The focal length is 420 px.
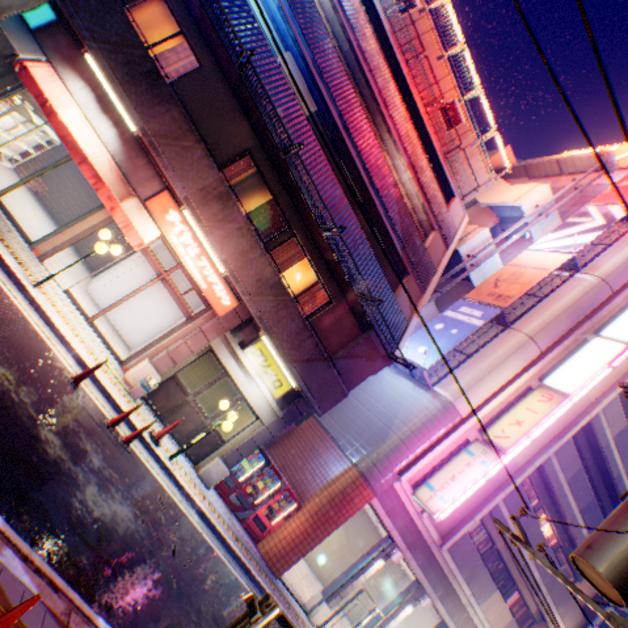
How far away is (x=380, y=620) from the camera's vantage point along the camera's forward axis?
726 inches

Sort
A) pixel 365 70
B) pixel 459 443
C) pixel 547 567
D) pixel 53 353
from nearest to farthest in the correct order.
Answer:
1. pixel 547 567
2. pixel 53 353
3. pixel 365 70
4. pixel 459 443

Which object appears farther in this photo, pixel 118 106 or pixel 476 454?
pixel 476 454

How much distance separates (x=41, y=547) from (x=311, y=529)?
1200 centimetres

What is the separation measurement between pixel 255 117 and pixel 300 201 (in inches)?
110

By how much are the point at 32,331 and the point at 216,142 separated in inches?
284

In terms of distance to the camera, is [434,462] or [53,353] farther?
[434,462]

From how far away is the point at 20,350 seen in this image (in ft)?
25.3

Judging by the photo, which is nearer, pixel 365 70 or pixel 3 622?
pixel 3 622

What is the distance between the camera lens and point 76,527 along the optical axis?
20.7ft

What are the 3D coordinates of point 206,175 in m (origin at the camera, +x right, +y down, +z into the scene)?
(-2.95, -3.81, 10.96)

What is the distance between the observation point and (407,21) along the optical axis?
19.5 m

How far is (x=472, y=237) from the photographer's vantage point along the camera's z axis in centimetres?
2205

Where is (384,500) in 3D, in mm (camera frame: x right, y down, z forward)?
(2615, 6965, 16856)

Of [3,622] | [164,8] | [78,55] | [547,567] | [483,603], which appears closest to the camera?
[3,622]

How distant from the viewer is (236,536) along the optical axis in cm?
1381

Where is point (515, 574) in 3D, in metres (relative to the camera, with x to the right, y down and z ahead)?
(9.78, 12.61, 22.47)

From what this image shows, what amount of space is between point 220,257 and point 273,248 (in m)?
2.44

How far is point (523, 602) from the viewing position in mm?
23355

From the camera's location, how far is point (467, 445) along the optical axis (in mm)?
17273

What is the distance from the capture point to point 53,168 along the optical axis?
35.8ft

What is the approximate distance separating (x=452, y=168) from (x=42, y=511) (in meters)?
22.4

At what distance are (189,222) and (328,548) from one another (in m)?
21.8
